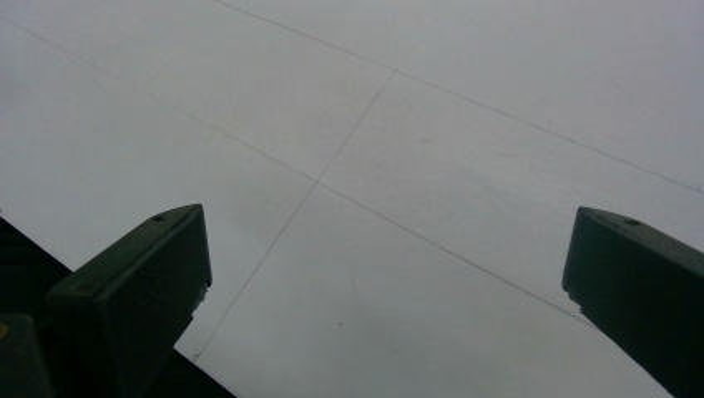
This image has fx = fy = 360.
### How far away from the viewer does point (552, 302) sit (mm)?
About 171 mm

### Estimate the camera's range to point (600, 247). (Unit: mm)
About 79 mm

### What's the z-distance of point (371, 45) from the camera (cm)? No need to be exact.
About 24 cm

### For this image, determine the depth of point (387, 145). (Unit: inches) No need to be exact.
About 8 in

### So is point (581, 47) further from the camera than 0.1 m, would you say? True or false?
True

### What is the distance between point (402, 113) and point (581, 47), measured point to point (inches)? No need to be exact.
About 5 in

